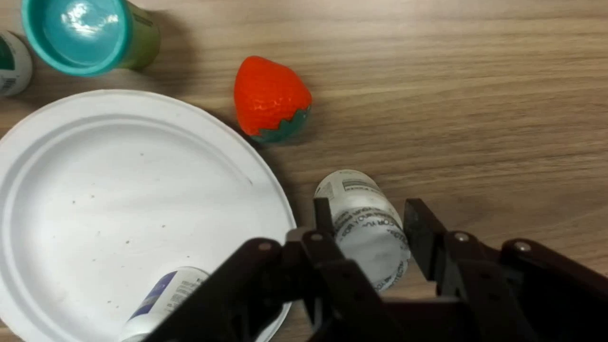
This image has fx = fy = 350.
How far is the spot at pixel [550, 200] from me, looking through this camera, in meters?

It's 0.244 meters away.

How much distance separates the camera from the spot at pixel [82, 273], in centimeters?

Roughly 25.9 centimeters from the viewpoint.

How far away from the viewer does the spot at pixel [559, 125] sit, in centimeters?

Somewhere near 23.1 centimeters.

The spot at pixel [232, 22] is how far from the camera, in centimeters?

21.8 centimeters from the camera.

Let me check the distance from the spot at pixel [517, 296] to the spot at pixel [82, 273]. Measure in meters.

It's about 0.278 meters.

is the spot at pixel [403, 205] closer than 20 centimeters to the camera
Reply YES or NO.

NO

